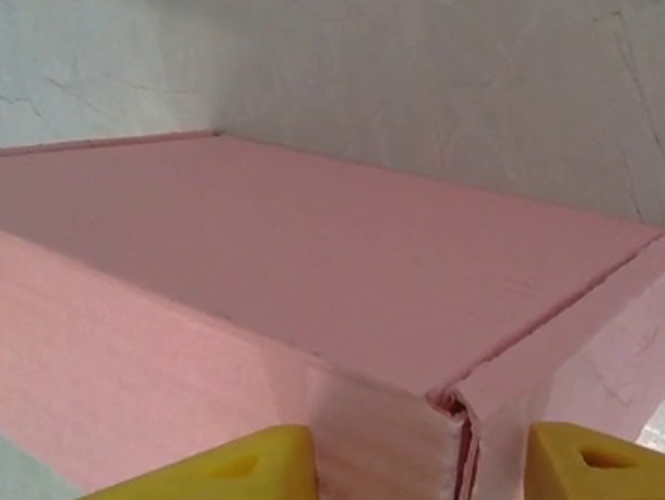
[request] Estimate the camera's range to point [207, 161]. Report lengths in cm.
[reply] 20.5 cm
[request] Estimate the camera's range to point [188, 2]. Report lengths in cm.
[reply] 24.1 cm
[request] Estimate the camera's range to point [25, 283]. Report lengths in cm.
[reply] 13.4 cm
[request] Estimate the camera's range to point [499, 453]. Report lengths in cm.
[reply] 9.1 cm
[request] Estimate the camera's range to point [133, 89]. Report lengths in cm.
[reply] 26.7 cm
